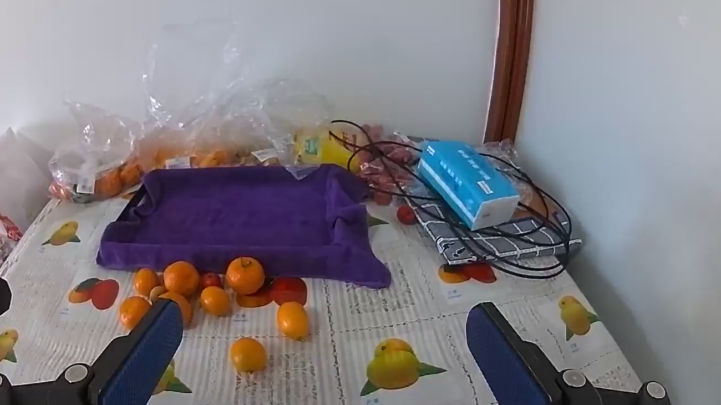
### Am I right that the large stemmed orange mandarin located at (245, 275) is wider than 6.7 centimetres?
No

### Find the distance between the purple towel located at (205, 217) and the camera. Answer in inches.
Depth: 19.6 inches.

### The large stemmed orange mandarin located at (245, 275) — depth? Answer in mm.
Around 365 millimetres.

